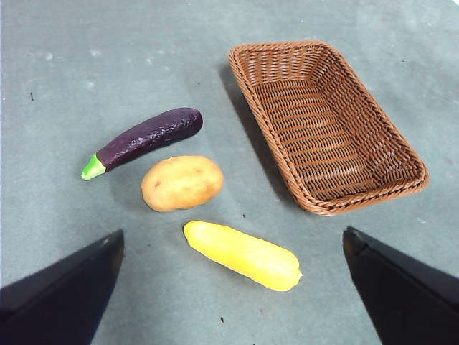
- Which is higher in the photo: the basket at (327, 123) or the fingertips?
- the basket at (327, 123)
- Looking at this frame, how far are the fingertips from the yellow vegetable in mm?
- 215 millimetres
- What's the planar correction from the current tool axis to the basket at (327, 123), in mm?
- right 148 millimetres and down 37 millimetres
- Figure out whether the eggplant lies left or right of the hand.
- left
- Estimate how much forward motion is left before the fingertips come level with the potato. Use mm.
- 218 millimetres
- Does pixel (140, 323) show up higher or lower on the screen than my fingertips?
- lower
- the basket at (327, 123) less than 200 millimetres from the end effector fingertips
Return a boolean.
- false
